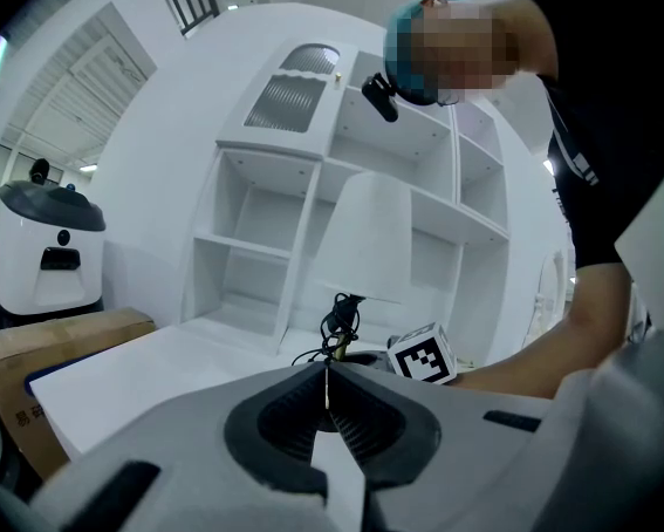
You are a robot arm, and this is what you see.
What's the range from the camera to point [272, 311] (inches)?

around 23.7 in

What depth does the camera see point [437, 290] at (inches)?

around 27.5 in

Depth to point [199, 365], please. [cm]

around 25.5 cm

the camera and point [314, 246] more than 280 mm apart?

yes

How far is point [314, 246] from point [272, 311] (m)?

around 0.281 m

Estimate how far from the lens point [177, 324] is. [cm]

around 35.0 cm

